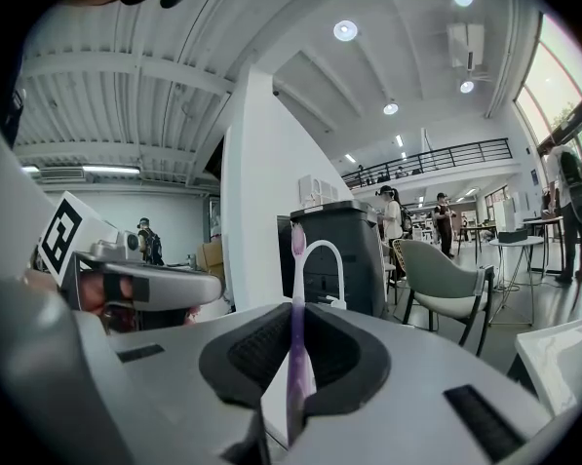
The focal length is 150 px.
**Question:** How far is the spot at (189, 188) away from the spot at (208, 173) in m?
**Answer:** Approximately 0.85 m.

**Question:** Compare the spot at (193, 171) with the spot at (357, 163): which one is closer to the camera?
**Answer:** The spot at (193, 171).

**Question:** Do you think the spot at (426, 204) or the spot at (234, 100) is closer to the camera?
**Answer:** The spot at (234, 100).

